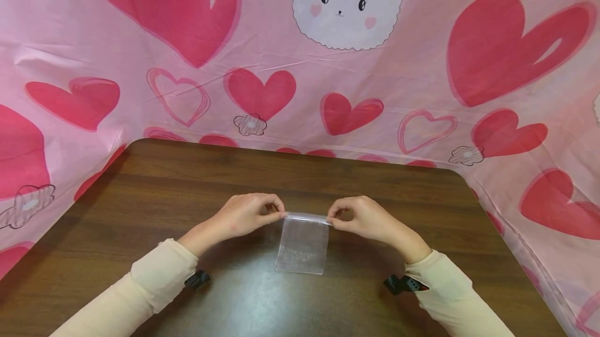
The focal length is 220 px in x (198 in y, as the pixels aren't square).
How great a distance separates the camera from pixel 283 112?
0.54 meters

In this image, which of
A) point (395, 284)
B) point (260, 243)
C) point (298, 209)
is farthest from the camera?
point (298, 209)

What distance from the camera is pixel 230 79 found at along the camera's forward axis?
1.559 ft

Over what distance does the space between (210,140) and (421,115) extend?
22.84 inches

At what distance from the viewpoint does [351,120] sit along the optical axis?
544 mm

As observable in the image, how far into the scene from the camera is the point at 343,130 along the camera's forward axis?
57.5 centimetres

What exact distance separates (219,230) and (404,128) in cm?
51.4

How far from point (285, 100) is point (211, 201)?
319 millimetres

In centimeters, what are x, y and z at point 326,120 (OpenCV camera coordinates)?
(6.5, -13.1, 54.2)

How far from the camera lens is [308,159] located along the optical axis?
65.3 centimetres

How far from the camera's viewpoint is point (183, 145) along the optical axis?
0.64m

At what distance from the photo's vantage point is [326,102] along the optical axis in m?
0.50

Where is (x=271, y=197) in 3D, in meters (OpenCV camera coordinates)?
(-0.053, 0.060, 0.390)

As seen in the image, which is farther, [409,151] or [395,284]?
[409,151]

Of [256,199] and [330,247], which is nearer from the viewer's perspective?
[256,199]

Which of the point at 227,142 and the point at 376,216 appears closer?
the point at 376,216

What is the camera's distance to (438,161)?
673 mm

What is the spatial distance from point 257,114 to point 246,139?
0.339 feet

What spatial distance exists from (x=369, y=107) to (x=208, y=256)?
50.0cm

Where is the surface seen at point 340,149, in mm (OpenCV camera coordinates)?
(117, -60, 640)

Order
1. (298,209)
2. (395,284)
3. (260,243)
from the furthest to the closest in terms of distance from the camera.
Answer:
(298,209)
(260,243)
(395,284)

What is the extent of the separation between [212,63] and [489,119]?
0.67 meters

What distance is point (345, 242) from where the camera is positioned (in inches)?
18.62
